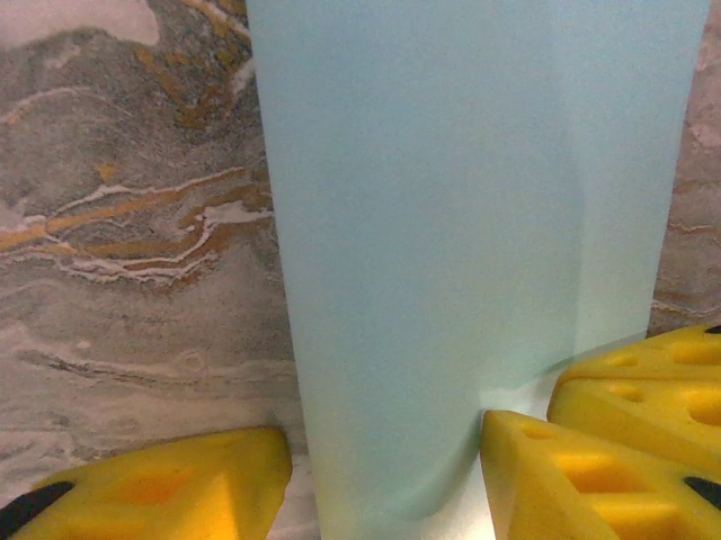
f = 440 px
### From the camera, how far is the surface at column 35, row 467?
3 inches

### From the camera, how far is the surface at column 643, row 63?
3 inches

### From the camera, how far is the surface at column 492, row 326?
4 inches

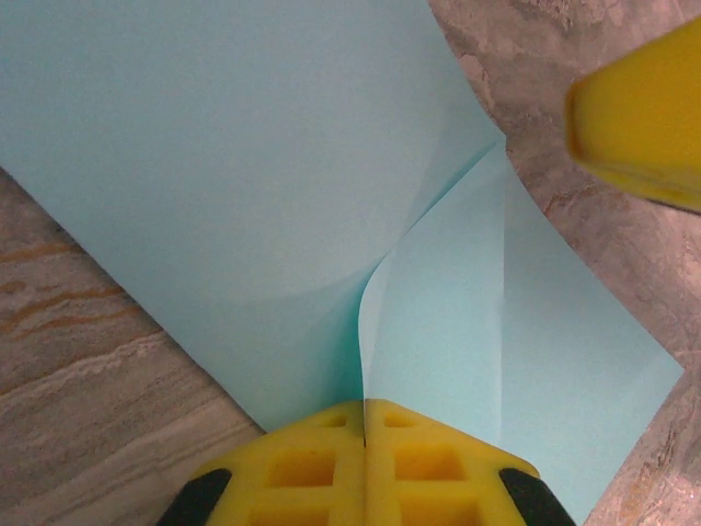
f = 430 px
### From the camera, how far is the surface at column 675, row 68?
3 inches

### From the camera, how far is the surface at column 523, row 456?
5 inches

### From the camera, how far is the surface at column 498, row 355?
5 inches

